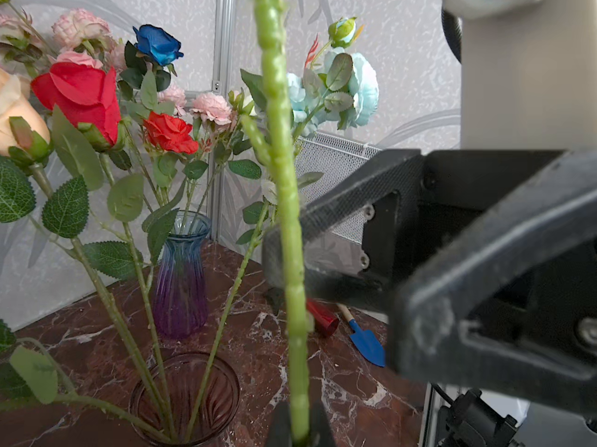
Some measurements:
[request] Please tell me the depth of the surface at (94,423) as seen from the camera.
[a] 0.449 meters [b] 0.258 meters
[reply] [a] 0.449 meters
[request] Between the blue-purple vase at (181,278) and the surface at (239,437), which is nearer the lens?
[a] the blue-purple vase at (181,278) [b] the surface at (239,437)
[reply] [b] the surface at (239,437)
[request] Guess how far the surface at (65,230) is from the lens.
[a] 0.235 meters [b] 0.109 meters [c] 0.023 meters [d] 0.050 meters
[reply] [a] 0.235 meters
[request] Give the depth of the surface at (70,323) relative to the camera.
[a] 1.191 meters [b] 2.374 meters [c] 0.300 meters [d] 0.597 meters
[reply] [d] 0.597 meters
[request] Give me the range from the camera to the surface at (40,289).
[a] 1.316 meters [b] 0.616 meters [c] 2.814 meters [d] 6.015 meters
[reply] [b] 0.616 meters
[request] The surface at (421,315) — depth?
[a] 0.037 meters [b] 0.053 meters
[reply] [b] 0.053 meters
[request] Distance of the surface at (185,117) from the lens?
[a] 0.955 meters [b] 1.568 meters [c] 0.355 meters [d] 0.582 meters
[reply] [d] 0.582 meters
